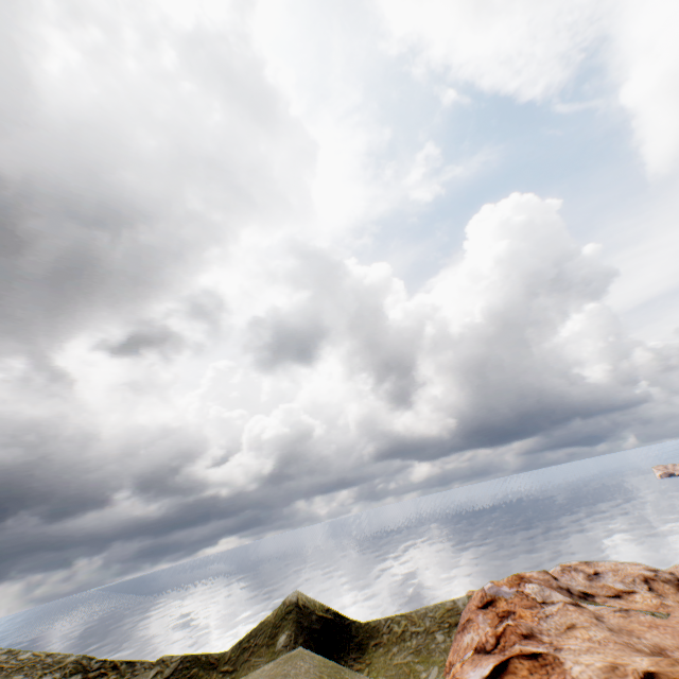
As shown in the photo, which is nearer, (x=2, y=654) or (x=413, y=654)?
(x=413, y=654)

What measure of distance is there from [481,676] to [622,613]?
1258 cm

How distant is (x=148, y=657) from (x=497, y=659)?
99.6m

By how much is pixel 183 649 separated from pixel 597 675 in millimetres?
97875

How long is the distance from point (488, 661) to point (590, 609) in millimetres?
9828

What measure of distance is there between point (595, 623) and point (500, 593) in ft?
19.7

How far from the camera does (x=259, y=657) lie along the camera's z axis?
76.5 ft

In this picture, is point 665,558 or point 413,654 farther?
point 665,558

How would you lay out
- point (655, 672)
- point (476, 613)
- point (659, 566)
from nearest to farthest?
1. point (655, 672)
2. point (476, 613)
3. point (659, 566)

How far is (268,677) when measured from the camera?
8.97 meters

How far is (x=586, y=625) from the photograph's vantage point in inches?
701

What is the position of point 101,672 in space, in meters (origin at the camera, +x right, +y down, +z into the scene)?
(-17.27, 24.11, 24.61)

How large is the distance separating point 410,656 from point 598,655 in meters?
12.7

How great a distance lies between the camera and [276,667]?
9469 millimetres

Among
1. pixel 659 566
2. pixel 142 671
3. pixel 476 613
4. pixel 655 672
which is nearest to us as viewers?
pixel 655 672

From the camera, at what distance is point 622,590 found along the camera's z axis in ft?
99.4

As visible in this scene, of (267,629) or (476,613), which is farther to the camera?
(267,629)

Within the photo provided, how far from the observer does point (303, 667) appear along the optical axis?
904 centimetres

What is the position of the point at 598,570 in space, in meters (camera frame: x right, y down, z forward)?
(26.29, 23.39, 34.41)

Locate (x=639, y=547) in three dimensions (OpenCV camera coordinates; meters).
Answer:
(65.71, 45.71, 74.44)

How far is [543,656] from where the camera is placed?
14570 mm

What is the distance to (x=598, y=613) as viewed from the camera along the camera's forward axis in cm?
2017

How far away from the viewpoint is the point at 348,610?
77625 mm
